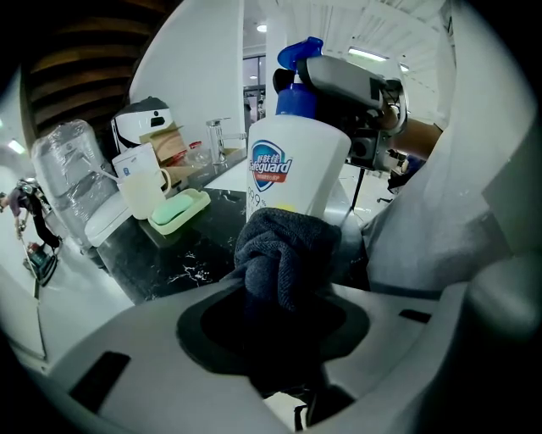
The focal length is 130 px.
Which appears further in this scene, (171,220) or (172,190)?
(172,190)

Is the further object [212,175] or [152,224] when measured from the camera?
[212,175]

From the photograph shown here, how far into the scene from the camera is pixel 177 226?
0.200 metres

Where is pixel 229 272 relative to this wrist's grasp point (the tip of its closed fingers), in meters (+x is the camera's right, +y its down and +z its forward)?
(-0.060, 0.016, 0.036)

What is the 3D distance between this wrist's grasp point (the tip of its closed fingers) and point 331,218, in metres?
0.165

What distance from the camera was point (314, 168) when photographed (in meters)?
0.077

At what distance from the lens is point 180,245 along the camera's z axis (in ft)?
0.573

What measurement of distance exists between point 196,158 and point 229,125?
0.428 meters

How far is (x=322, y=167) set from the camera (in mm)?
75

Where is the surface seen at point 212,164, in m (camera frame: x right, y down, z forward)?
(-0.241, -0.209, 0.477)

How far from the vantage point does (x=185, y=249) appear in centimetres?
16.9

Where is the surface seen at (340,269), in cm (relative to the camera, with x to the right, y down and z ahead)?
(9.1, 6.9, 14.7)

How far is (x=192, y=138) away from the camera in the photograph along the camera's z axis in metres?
1.098

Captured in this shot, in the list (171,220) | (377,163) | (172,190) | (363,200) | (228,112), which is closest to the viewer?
(377,163)

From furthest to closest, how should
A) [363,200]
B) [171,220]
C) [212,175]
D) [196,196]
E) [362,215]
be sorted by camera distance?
[363,200], [362,215], [212,175], [196,196], [171,220]

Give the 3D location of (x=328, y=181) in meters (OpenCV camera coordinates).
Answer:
(0.046, -0.027, 0.096)

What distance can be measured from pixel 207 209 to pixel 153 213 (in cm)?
11.0

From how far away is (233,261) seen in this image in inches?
6.24

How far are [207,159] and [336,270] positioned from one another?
1342 millimetres

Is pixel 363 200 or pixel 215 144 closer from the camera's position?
pixel 215 144

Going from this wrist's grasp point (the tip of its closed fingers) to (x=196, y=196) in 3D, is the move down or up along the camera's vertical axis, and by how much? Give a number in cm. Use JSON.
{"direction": "up", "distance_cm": 9.7}

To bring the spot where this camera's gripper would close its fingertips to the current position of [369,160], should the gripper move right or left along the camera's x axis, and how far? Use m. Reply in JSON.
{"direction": "right", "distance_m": 0.108}

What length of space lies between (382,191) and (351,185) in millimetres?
756

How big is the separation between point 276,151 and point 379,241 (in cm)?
16.2

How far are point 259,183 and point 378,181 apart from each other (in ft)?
11.116

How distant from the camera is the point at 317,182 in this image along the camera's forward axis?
81 millimetres

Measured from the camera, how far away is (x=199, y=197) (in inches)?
9.81
